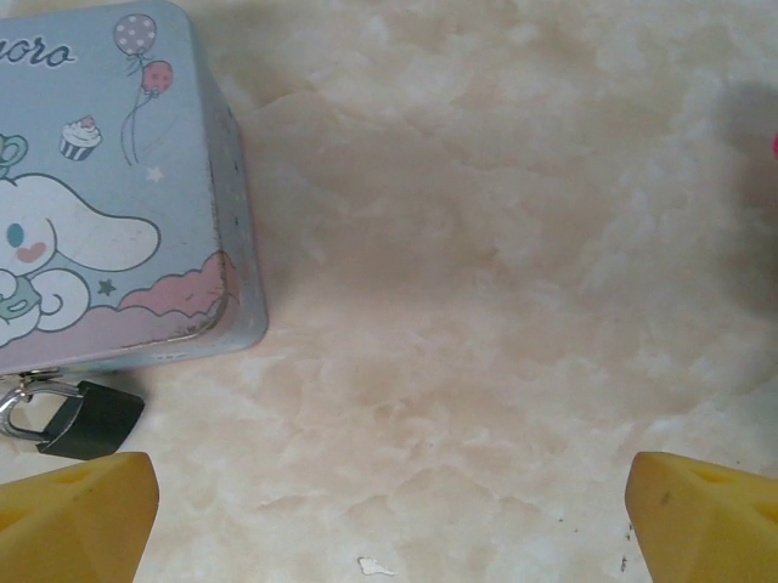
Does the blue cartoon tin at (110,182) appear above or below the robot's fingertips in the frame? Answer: In the frame, the blue cartoon tin at (110,182) is above the robot's fingertips.
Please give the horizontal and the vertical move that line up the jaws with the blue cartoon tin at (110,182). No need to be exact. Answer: In the plane perpendicular to the gripper's axis, the tool must move to align with the blue cartoon tin at (110,182) by 10 cm left and 4 cm up.
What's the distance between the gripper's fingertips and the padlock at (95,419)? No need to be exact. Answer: The distance separating the padlock at (95,419) from the fingertips is 16 cm.
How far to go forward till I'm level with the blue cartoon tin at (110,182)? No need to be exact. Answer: In the pointing direction, the distance still to close between the jaws and the blue cartoon tin at (110,182) is 10 cm.
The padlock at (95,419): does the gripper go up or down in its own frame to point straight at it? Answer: To aim directly at the padlock at (95,419), the end effector must shift, in its own frame, down.
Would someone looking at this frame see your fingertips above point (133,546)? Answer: Yes.
